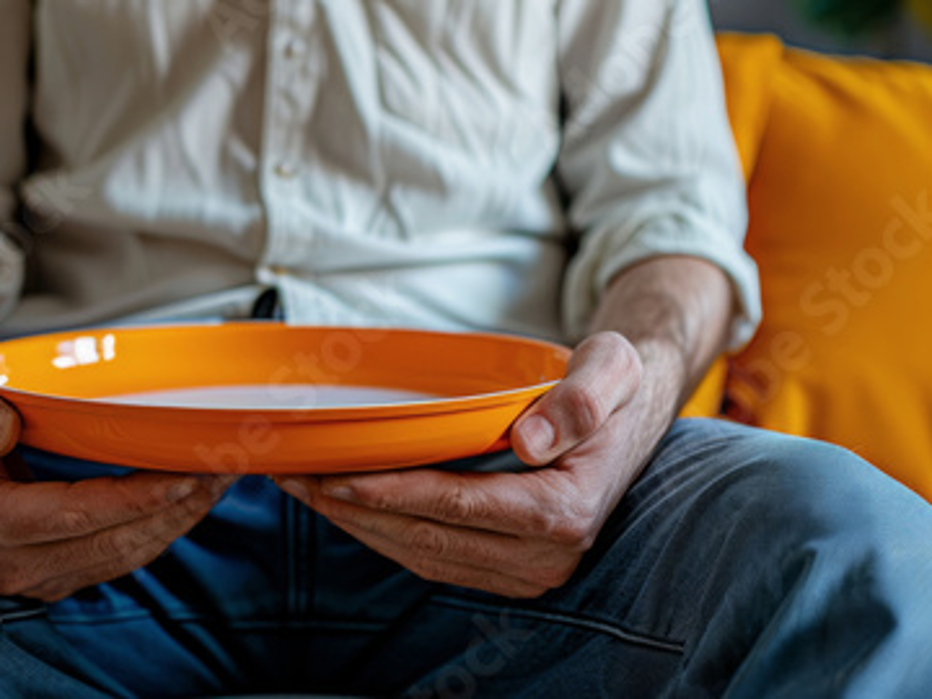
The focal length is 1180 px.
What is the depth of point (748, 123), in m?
1.161
